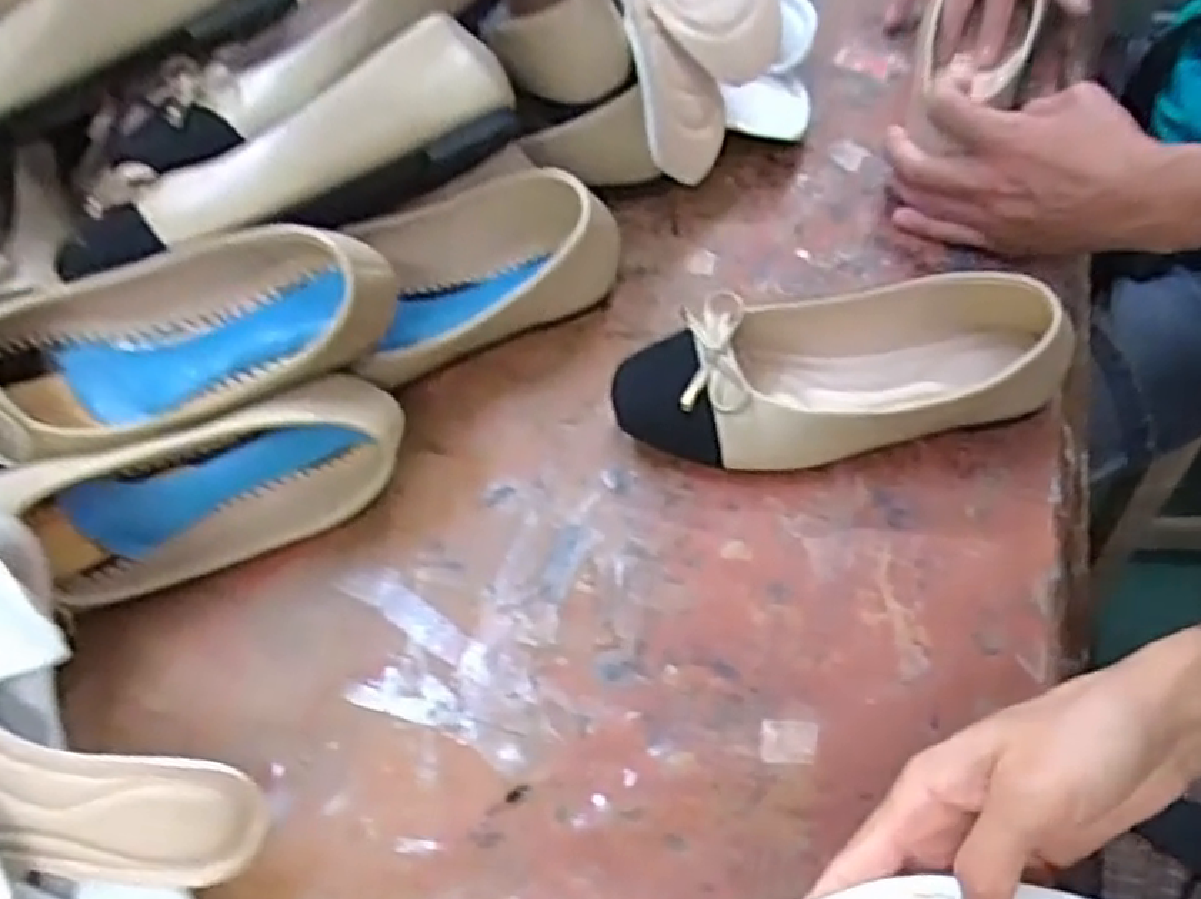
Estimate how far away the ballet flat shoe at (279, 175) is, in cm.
51.9
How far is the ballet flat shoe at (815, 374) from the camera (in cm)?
53.9
